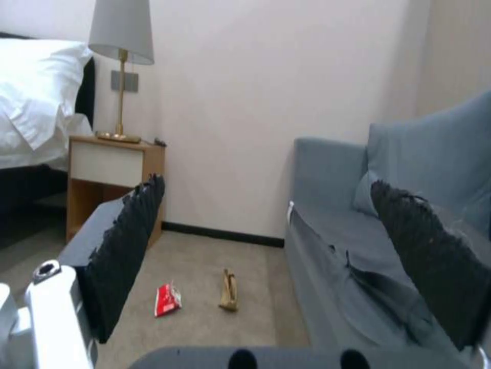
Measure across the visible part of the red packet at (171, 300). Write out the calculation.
Real size: about 10.0 cm
Opposite edges: (155, 300), (181, 300)
Apparent size = 181 - 155 = 26 px
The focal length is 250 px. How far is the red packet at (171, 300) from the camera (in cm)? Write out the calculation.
Distance from the camera = focal length * real size / apparent size = 250 * 10.0 / 26 = 96.2 cm
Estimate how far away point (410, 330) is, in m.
0.419
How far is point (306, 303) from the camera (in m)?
0.905
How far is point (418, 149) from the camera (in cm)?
115.3
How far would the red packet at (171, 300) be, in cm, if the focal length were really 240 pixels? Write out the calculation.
Distance from the camera = focal length * real size / apparent size = 240 * 10.0 / 26 = 92.3 cm
